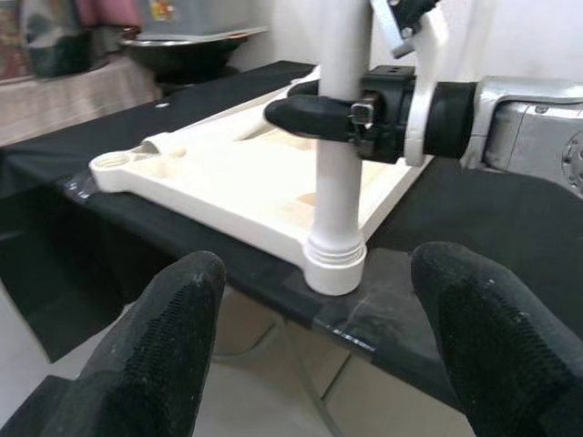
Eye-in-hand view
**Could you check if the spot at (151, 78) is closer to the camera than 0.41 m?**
No.

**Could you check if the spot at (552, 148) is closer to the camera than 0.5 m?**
Yes.

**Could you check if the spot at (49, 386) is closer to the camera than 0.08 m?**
Yes.

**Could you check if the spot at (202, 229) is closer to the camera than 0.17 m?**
No.

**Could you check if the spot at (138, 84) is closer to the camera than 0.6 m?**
No.

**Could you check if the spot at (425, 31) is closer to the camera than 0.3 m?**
Yes.

